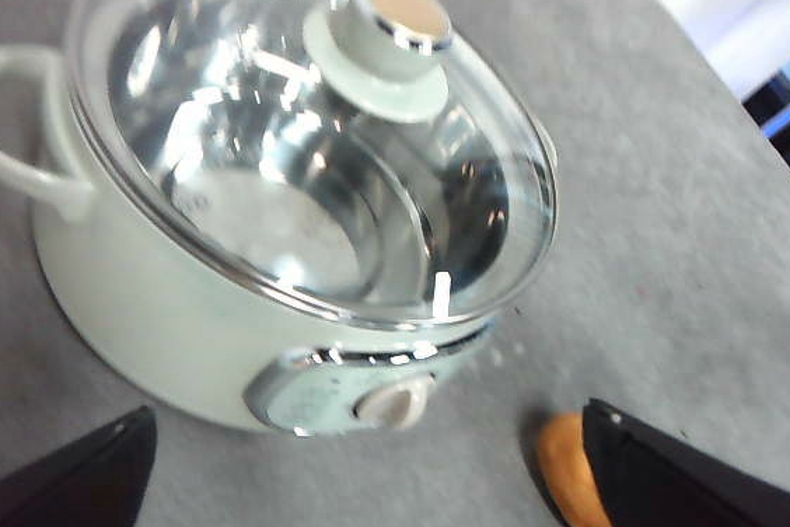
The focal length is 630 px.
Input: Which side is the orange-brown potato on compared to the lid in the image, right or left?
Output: right
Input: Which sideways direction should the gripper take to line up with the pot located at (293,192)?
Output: left
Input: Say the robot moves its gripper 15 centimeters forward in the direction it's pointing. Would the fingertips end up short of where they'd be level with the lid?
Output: Yes.
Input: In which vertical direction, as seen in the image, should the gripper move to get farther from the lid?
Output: down
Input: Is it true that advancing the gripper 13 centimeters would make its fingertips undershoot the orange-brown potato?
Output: Yes.
